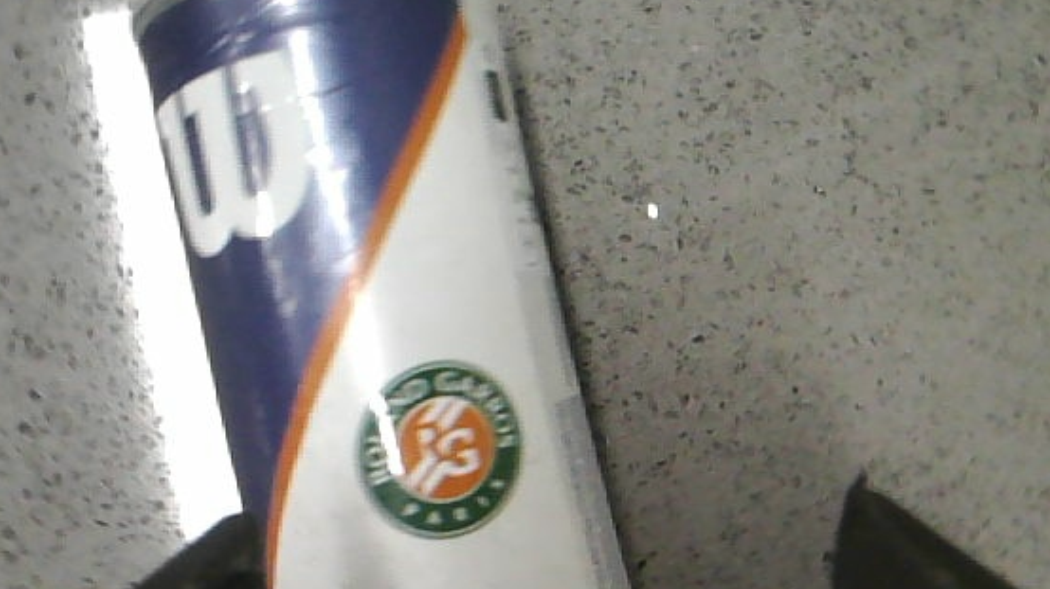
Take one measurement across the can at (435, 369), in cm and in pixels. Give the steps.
Actual span ≈ 6.1 cm
Edges: (224, 421), (563, 338)
Apparent span = √((563 - 224)² + (421 - 338)²) = 349 px
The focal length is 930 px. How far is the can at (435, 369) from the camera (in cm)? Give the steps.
Depth = focal length · actual span / apparent span = 930 · 6.1 / 349 = 16.3 cm
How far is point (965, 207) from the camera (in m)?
0.238
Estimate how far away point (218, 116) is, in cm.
15.3
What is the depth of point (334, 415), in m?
0.153
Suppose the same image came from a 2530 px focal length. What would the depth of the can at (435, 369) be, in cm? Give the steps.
Depth = focal length · actual span / apparent span = 2530 · 6.1 / 349 = 44.2 cm
